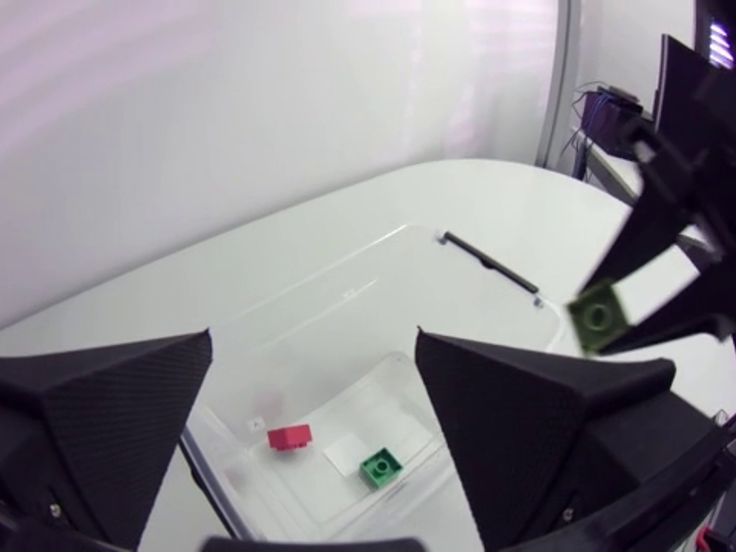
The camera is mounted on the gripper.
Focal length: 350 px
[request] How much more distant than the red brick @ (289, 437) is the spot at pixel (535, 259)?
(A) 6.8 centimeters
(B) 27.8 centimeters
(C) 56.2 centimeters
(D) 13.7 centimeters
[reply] (B)
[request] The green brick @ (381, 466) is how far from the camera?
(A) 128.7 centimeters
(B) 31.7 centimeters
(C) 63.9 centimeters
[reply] (B)
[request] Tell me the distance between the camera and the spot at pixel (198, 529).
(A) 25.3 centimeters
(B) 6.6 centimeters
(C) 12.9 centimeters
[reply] (A)
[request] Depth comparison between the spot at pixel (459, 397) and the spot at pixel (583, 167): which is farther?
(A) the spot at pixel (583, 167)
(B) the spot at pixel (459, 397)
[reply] (A)
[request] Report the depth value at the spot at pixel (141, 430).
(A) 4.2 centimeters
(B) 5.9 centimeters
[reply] (B)
